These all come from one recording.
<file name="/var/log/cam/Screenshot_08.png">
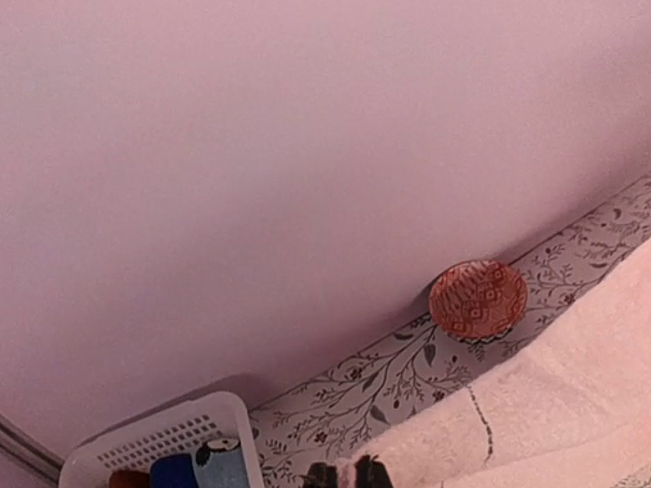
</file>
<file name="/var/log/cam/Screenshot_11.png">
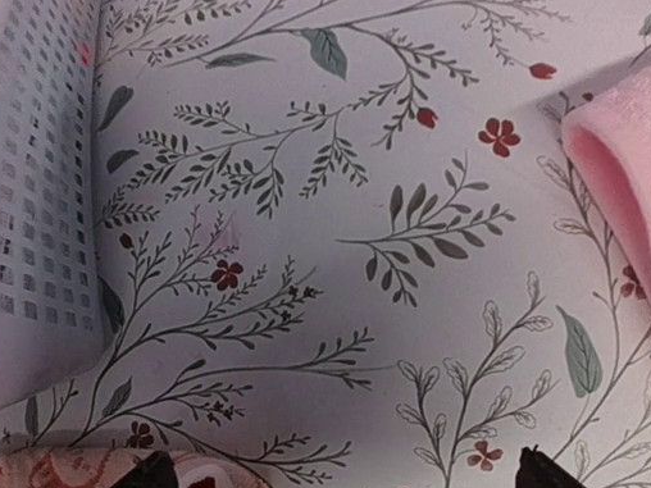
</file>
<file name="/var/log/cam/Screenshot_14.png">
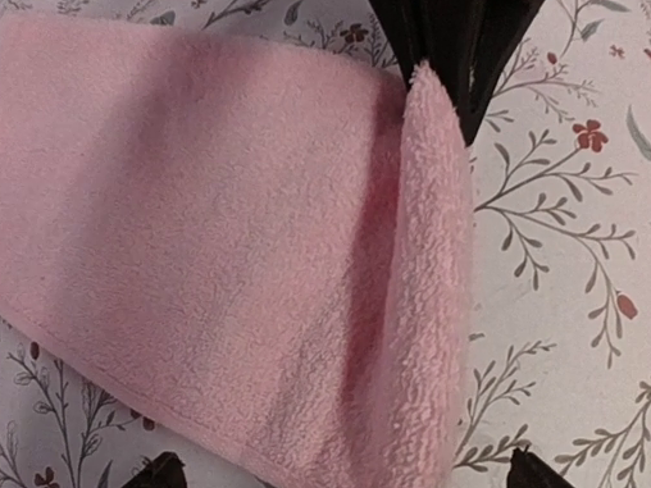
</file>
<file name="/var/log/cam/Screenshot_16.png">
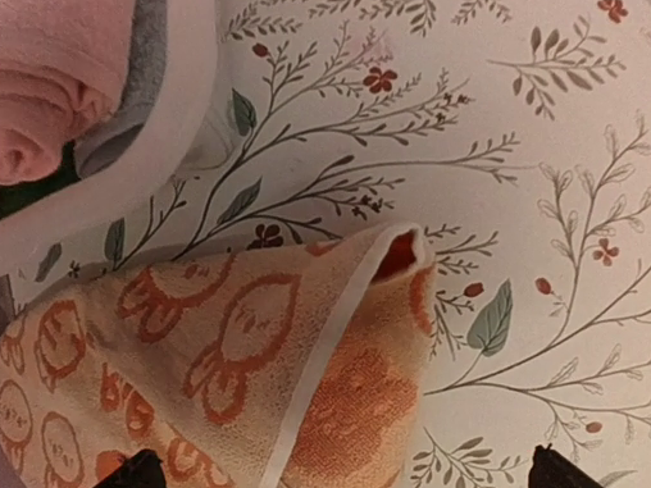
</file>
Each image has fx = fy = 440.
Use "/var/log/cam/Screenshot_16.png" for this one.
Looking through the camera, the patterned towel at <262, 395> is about 15 cm away.
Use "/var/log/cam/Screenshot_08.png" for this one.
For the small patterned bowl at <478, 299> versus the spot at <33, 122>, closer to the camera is the spot at <33, 122>.
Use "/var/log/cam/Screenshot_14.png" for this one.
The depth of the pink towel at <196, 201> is 16 cm.
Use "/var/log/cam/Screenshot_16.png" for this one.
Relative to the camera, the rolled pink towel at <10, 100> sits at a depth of 9 cm.
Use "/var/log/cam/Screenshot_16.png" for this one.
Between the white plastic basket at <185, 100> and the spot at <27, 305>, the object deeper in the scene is the spot at <27, 305>.
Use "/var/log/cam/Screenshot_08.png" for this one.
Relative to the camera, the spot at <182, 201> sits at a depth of 38 cm.
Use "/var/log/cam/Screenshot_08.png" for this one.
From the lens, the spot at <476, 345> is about 49 cm away.
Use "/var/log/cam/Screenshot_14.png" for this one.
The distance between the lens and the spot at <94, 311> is 15 cm.
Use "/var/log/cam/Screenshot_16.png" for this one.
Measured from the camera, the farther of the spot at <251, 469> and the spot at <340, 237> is the spot at <340, 237>.
